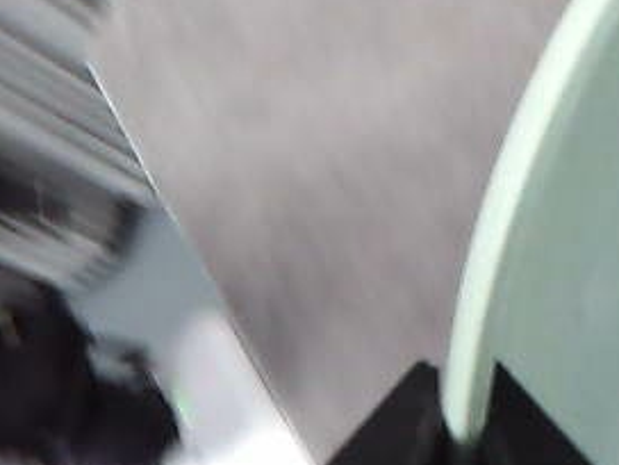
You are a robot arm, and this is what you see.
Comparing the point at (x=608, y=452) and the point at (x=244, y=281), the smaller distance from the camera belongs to the point at (x=608, y=452).
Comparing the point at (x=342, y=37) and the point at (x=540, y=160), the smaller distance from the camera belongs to the point at (x=540, y=160).
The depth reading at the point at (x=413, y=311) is 55.4 centimetres.
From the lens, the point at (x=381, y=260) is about 58.0 centimetres away.
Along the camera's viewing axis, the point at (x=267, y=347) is 60.5 centimetres out.
